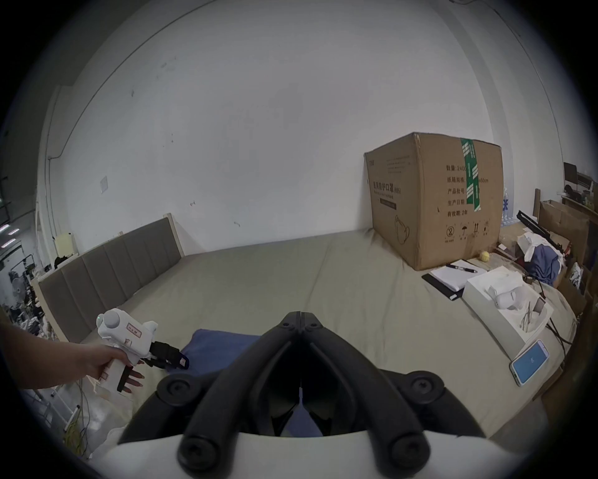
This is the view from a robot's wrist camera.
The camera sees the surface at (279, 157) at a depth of 103.9cm.
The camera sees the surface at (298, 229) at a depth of 118.3cm.
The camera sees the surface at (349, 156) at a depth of 100.3cm.
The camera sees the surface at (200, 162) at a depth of 106.9cm.
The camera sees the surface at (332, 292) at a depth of 56.5cm.
